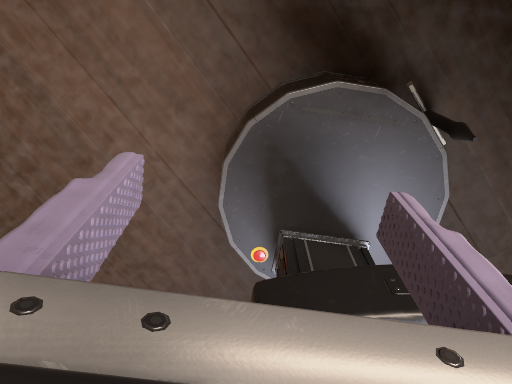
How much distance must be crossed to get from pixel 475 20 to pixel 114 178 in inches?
48.95

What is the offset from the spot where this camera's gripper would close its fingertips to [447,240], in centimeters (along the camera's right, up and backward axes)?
(6.3, -1.5, 4.4)

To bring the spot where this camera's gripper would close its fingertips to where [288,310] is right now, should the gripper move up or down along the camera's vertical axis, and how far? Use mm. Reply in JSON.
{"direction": "down", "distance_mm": 19}

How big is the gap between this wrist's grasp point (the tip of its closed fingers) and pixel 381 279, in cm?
24.7

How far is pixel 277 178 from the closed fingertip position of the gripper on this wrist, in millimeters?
819

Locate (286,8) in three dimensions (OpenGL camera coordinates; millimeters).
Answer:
(82, 492, -1086)

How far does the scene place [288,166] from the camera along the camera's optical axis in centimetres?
99.1

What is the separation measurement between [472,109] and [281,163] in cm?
63.6

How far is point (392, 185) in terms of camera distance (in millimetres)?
1012

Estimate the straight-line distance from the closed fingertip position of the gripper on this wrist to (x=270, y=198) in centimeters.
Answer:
83.7

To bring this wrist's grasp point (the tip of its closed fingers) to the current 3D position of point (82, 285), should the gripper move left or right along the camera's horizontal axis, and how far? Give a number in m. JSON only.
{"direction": "left", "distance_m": 0.035}

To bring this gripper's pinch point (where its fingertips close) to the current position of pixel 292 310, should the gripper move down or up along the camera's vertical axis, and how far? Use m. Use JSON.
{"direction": "down", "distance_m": 0.020}

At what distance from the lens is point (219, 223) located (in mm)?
1326

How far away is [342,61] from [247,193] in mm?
472

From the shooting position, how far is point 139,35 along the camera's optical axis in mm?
1108

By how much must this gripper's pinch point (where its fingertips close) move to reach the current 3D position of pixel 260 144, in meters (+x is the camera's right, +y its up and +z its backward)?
(0.007, 0.116, -0.783)

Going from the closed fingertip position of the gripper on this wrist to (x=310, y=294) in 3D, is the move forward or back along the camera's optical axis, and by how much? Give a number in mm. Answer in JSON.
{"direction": "forward", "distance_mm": 194}

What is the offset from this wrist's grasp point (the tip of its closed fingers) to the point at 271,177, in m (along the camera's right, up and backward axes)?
(0.034, 0.038, -0.815)

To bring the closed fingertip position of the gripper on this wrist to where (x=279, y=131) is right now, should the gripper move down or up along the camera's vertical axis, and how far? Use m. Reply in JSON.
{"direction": "up", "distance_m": 0.145}

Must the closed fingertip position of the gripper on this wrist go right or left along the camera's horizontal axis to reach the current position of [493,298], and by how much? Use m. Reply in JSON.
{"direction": "right", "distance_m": 0.061}
